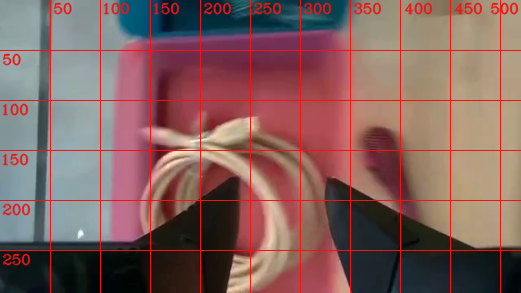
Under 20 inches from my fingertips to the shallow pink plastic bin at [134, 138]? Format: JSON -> {"estimate": true}
